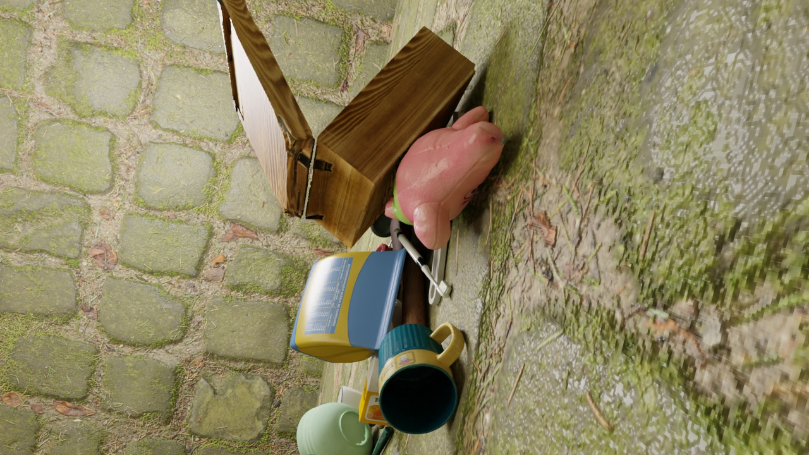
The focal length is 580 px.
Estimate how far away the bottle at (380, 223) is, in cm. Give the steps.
Edge pixels: (383, 213), (383, 237)
Physical size across the line of sight: about 5.1 cm
Size in pixels = 237 - 213 = 24 px
Depth = focal length * physical size / size in pixels = 580 * 5.1 / 24 = 123.2 cm
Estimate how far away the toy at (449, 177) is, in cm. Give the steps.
Edge pixels: (483, 106), (410, 224)
Physical size across the line of sight: about 16.1 cm
Size in pixels = sqrt((483 - 410)^2 + (224 - 106)^2) = 139 px
Depth = focal length * physical size / size in pixels = 580 * 16.1 / 139 = 67.2 cm
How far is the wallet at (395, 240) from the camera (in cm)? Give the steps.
Edge pixels: (396, 219), (396, 250)
Physical size across the line of sight: about 4.9 cm
Size in pixels = 250 - 219 = 31 px
Depth = focal length * physical size / size in pixels = 580 * 4.9 / 31 = 91.7 cm
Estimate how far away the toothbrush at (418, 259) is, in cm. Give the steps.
Edge pixels: (391, 228), (449, 297)
Physical size across the line of sight: about 12.3 cm
Size in pixels = sqrt((449 - 391)^2 + (297 - 228)^2) = 90 px
Depth = focal length * physical size / size in pixels = 580 * 12.3 / 90 = 79.3 cm
